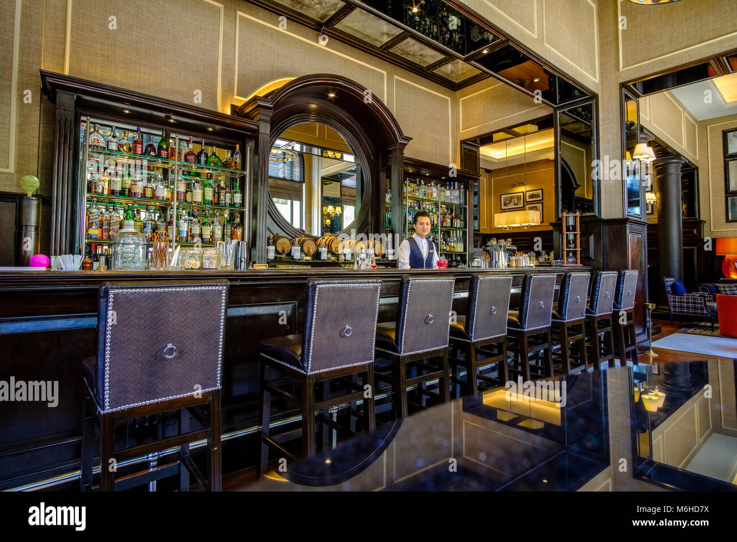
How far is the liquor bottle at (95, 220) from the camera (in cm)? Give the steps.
Edges: (95, 202), (93, 239)
True span ~ 30.9 cm
Apparent span = sqrt((95 - 93)**2 + (239 - 202)**2) = 37 px
Focal length ~ 400 px
Depth = focal length * true span / apparent span = 400 * 30.9 / 37 = 334.1 cm
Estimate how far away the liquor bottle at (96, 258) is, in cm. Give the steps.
Edges: (96, 245), (96, 270)
True span ~ 20.8 cm
Apparent span = 270 - 245 = 25 px
Depth = focal length * true span / apparent span = 400 * 20.8 / 25 = 332.8 cm
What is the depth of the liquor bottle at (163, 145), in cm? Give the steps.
Edges: (163, 127), (162, 158)
True span ~ 27.8 cm
Apparent span = sqrt((163 - 162)**2 + (158 - 127)**2) = 31 px
Depth = focal length * true span / apparent span = 400 * 27.8 / 31 = 358.7 cm
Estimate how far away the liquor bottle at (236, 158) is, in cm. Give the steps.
Edges: (236, 144), (237, 169)
True span ~ 25.4 cm
Apparent span = sqrt((237 - 236)**2 + (169 - 144)**2) = 25 px
Depth = focal length * true span / apparent span = 400 * 25.4 / 25 = 406.4 cm
